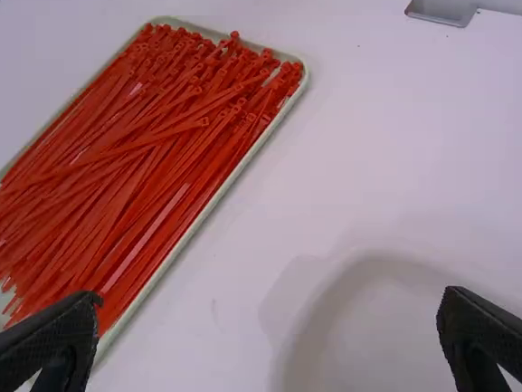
Input: The gripper tips — how far from the dish @ [384, 320]?
Output: About 17.9 centimeters straight-line.
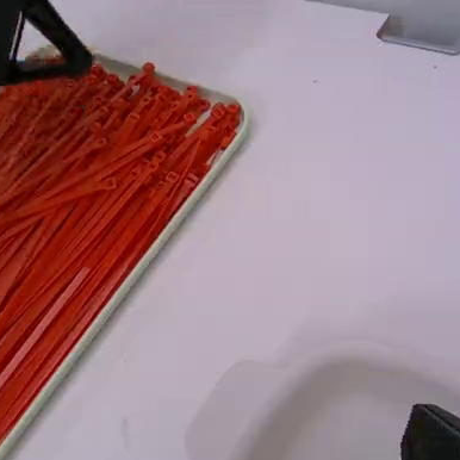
Input: The gripper tips — how far from the pale shallow dish @ [298, 378]?
Output: About 14.4 centimeters straight-line.
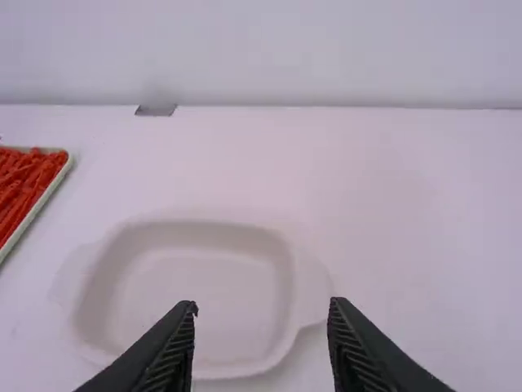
Input: The gripper tips — how far from the shallow white dish @ [183, 282]?
Output: About 23.8 centimeters straight-line.
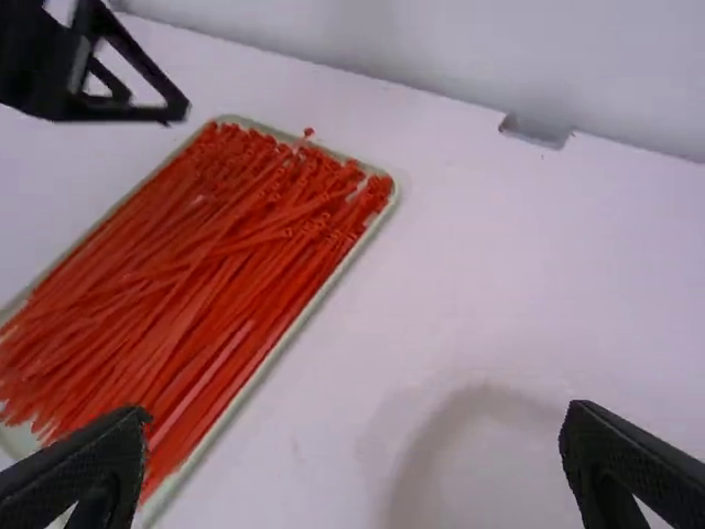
Input: The gripper tips — how far from the bowl @ [474, 452]?
Output: About 21.8 centimeters straight-line.
